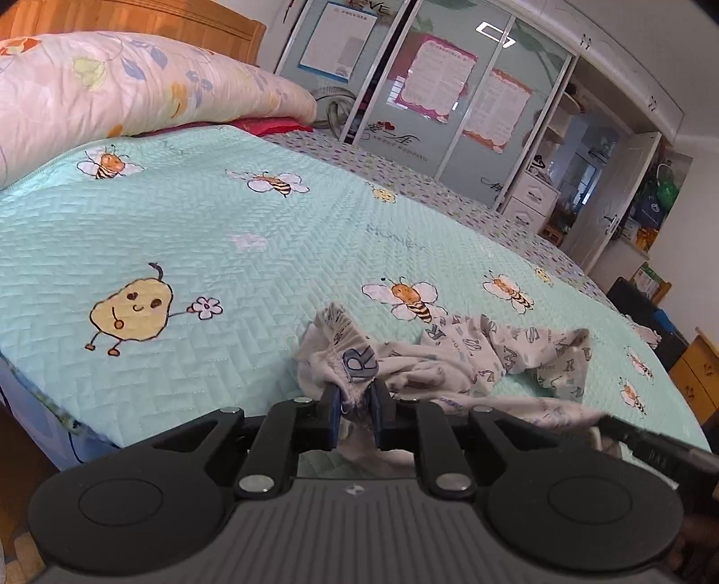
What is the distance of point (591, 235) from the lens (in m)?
2.529

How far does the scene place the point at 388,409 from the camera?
101 millimetres

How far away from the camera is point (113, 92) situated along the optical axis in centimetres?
37.0

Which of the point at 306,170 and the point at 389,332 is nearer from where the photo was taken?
the point at 389,332

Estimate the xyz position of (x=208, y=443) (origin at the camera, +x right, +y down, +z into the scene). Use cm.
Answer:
(-3.5, 3.3, 6.9)

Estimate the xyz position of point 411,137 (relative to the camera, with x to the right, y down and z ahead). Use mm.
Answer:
(427, -1255, 2275)

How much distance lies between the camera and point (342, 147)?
1.410 m

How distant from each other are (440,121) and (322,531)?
8.638 ft

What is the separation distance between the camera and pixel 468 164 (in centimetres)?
232.3

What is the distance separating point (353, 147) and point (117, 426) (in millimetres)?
1619

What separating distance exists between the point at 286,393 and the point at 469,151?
2540 millimetres

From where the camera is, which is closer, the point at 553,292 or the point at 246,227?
the point at 246,227

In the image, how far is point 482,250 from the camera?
85.6 cm

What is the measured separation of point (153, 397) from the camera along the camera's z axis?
0.201 meters

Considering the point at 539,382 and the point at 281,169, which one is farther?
the point at 281,169

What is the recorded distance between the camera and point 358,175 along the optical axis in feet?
3.415

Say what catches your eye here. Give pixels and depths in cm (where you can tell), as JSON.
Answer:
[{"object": "letter-print garment", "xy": [472, 358]}, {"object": "wooden headboard", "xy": [134, 19]}, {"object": "floral duvet", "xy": [134, 85], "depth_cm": 40.7}]

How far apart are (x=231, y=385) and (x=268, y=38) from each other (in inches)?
95.96
